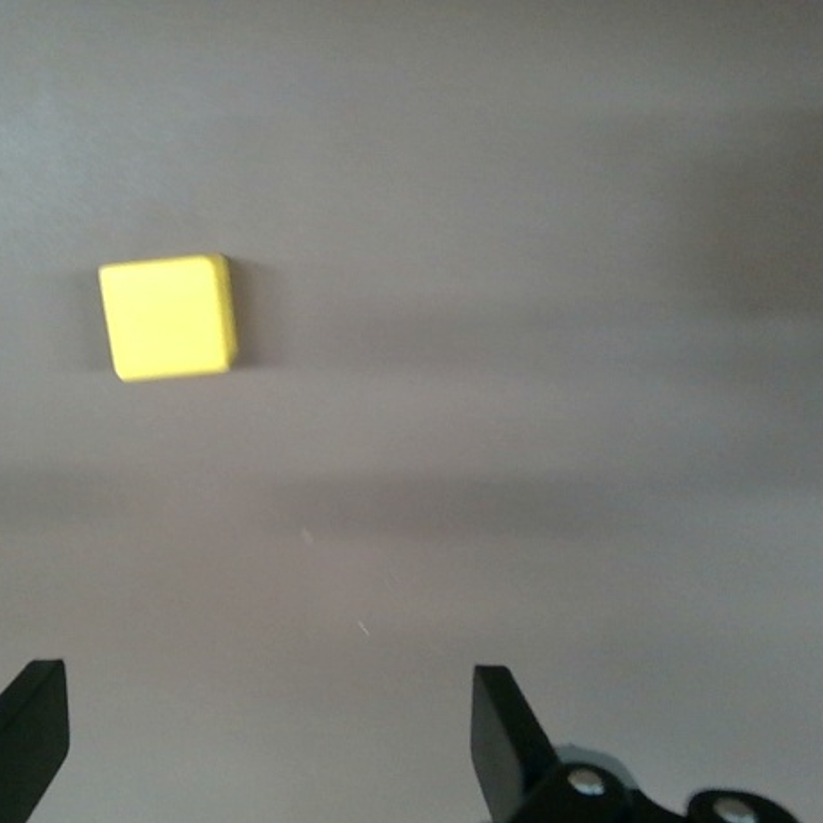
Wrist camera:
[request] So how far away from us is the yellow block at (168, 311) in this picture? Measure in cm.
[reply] ~29.1 cm.
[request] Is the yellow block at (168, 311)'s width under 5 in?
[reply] Yes.
